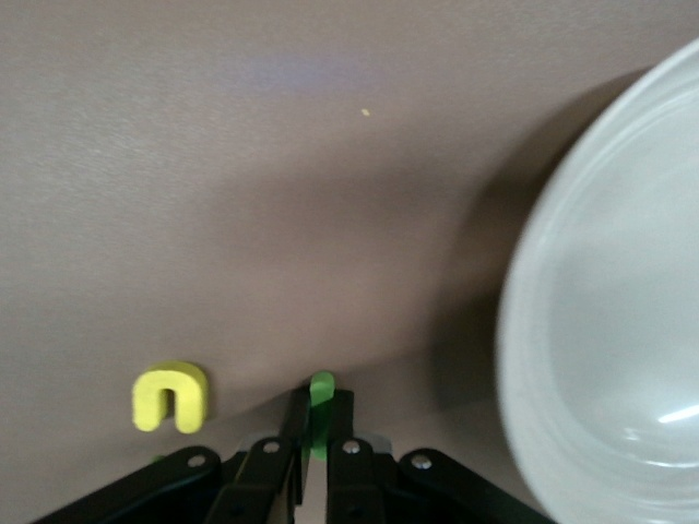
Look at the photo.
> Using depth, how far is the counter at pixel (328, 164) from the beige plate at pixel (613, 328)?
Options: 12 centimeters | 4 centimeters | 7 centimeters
12 centimeters
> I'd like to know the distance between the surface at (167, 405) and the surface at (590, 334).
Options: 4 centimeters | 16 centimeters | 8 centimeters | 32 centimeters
16 centimeters
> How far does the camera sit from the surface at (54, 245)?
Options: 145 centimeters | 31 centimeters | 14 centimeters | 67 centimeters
14 centimeters
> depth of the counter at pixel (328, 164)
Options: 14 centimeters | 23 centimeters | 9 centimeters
14 centimeters
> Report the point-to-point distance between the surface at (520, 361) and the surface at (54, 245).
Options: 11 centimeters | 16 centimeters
16 centimeters
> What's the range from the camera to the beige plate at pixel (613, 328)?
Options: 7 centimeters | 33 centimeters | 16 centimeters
16 centimeters
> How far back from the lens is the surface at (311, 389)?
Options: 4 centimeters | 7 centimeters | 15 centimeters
15 centimeters
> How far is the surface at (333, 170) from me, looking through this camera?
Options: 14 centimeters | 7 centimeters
14 centimeters
